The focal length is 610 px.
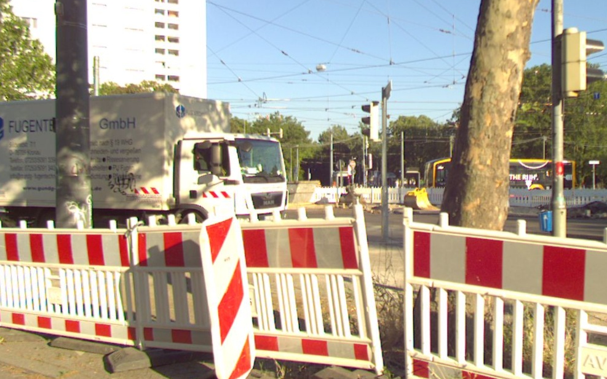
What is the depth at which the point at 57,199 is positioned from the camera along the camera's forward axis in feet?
49.4

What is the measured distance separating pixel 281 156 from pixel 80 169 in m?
4.58

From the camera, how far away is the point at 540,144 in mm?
74229

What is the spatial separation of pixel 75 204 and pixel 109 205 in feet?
5.43

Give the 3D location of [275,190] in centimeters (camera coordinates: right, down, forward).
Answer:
(-62, 3, 1426)

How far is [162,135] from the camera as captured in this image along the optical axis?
13.6 meters

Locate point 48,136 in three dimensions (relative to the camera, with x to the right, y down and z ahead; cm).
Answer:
(-598, -123, 1511)

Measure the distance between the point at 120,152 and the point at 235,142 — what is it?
2.82 metres

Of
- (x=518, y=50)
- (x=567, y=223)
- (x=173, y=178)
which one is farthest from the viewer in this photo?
(x=567, y=223)

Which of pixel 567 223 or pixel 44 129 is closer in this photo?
pixel 44 129

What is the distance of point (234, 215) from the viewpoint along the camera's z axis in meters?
13.0

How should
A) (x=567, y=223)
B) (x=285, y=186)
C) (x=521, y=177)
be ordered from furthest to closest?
(x=521, y=177) → (x=567, y=223) → (x=285, y=186)

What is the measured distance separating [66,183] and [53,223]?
10.4ft

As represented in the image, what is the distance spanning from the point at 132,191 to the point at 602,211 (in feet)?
63.1

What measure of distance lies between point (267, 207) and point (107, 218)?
4079 mm

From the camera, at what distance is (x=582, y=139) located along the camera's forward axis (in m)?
71.5

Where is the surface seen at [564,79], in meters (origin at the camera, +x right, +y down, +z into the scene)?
(32.29, -13.23, 73.07)

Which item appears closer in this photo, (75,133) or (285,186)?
(75,133)

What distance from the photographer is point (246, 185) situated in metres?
13.3

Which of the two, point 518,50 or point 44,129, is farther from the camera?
point 44,129

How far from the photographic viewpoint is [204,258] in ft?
39.5

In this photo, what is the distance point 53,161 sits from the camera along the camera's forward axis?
49.4ft

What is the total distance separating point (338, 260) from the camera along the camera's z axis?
11.4 meters
